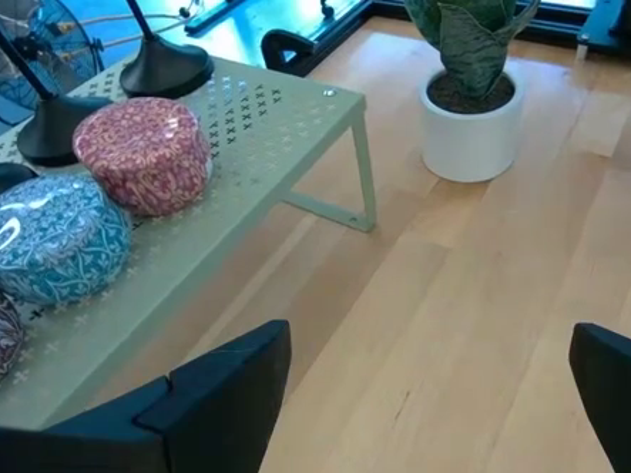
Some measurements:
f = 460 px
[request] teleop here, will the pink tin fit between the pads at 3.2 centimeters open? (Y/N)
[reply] N
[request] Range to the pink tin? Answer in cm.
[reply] 22.8
